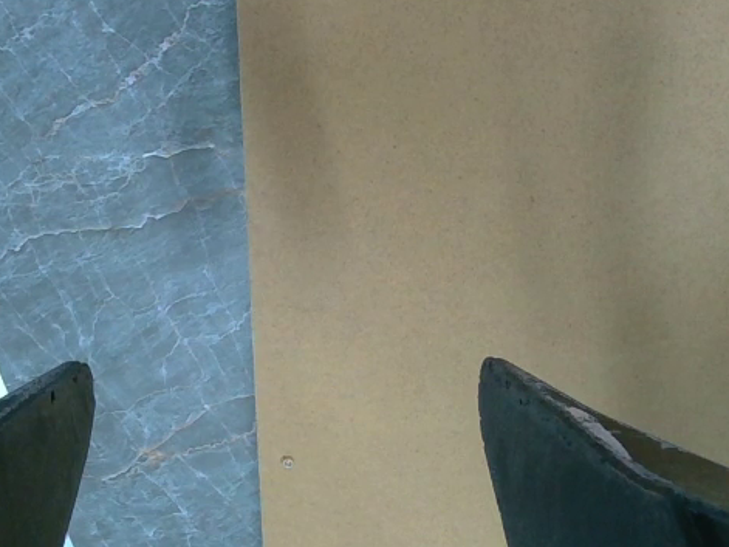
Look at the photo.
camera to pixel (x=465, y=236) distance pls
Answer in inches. 9.0
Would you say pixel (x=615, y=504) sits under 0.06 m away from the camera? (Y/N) N
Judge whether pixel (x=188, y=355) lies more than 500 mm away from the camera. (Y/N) N
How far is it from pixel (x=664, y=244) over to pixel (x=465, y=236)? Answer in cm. 6.4
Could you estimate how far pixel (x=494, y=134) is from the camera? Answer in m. 0.217
